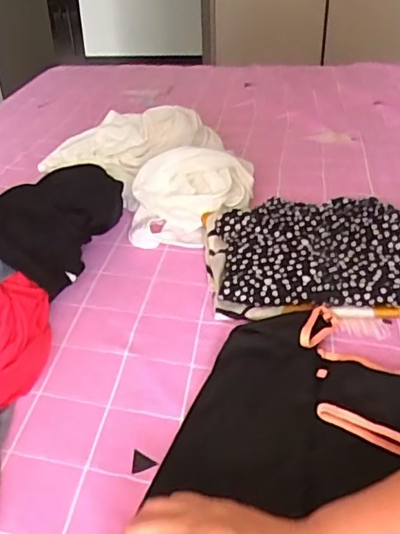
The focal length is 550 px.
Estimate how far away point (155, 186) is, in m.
0.888
